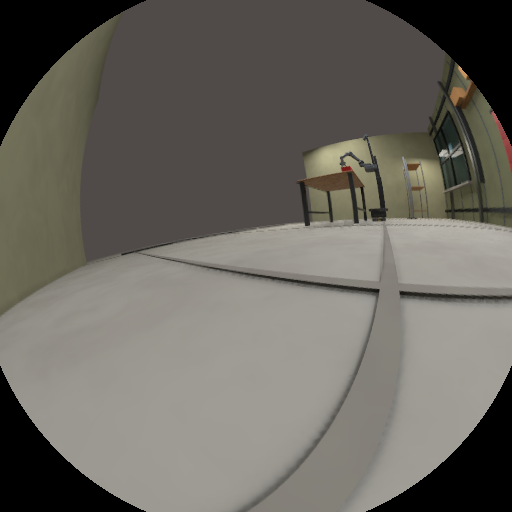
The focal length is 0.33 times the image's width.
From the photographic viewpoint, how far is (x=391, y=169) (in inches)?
178.77

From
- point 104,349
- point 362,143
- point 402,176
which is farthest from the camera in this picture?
point 362,143

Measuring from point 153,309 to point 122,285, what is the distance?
0.932 feet

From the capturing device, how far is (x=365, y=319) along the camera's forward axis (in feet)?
0.478

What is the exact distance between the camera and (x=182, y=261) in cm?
64.0

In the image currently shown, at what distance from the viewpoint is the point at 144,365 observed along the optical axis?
11.0 cm

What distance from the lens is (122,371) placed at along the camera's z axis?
3.75 inches

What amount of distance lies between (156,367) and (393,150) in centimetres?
822.3

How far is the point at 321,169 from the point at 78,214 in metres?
8.538

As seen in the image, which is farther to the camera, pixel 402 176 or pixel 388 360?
pixel 402 176

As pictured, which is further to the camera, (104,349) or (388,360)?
(104,349)

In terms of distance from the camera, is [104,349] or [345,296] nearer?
[104,349]

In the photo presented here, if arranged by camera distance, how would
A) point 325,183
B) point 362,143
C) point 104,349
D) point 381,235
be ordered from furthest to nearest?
point 362,143, point 325,183, point 381,235, point 104,349

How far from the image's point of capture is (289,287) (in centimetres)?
27.4

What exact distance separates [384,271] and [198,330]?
31.3cm

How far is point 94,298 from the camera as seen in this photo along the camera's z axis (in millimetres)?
286

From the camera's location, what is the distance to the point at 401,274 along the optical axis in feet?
0.746

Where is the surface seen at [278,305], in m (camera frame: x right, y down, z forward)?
(0.030, 0.067, 0.218)

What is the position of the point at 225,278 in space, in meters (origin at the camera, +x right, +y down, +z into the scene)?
(-0.069, 0.051, 0.372)

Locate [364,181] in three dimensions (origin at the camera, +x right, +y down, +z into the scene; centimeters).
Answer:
(454.3, -312.0, 552.3)

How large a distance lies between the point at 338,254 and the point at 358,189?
7306mm

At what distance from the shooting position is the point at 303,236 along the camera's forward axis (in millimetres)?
1088

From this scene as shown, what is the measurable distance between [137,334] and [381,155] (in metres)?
8.115
